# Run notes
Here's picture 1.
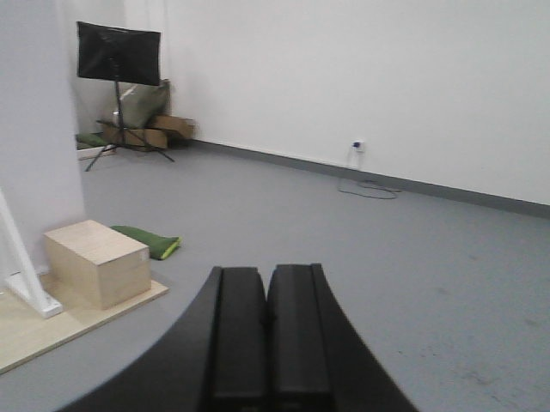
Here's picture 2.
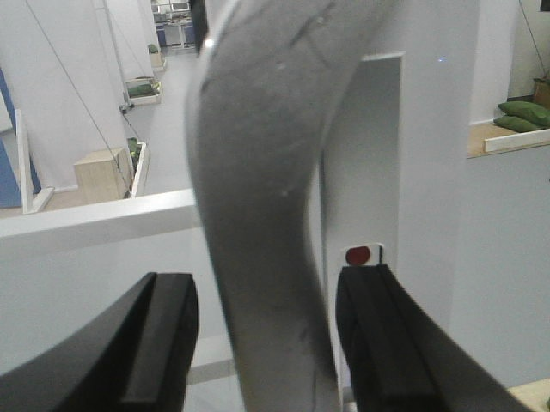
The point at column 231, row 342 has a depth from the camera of 0.10 meters.
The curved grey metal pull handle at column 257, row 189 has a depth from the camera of 0.08 meters.
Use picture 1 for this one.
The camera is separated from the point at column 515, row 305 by 1.93 meters.
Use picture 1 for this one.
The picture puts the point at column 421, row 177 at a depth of 3.36 meters.
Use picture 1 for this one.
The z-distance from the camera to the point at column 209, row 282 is 0.12 meters.
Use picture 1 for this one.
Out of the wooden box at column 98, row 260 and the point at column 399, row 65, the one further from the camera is the point at column 399, row 65.
